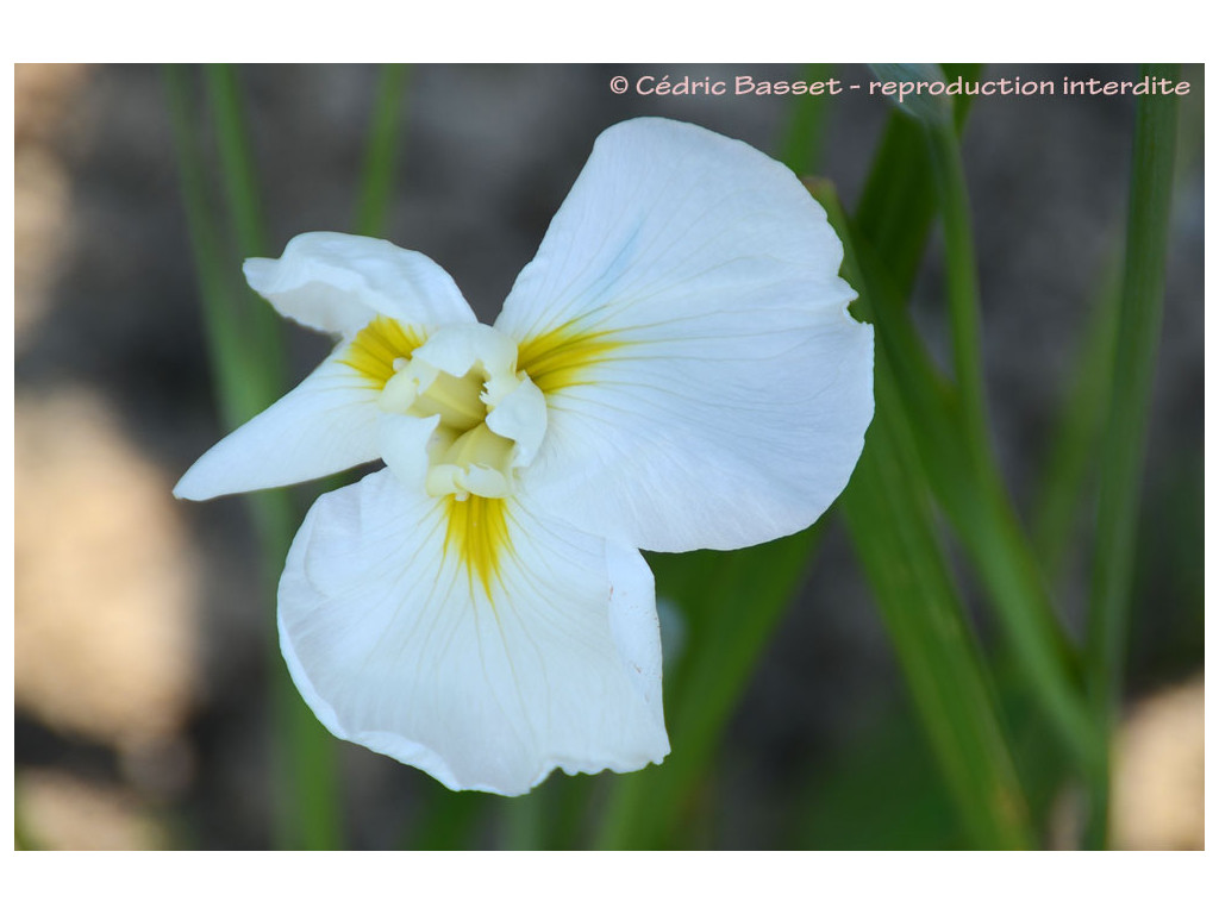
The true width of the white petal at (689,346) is 0.070m.
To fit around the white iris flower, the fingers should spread 0.120m.
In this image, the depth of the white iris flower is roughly 0.267m.
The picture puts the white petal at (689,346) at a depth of 0.259m.
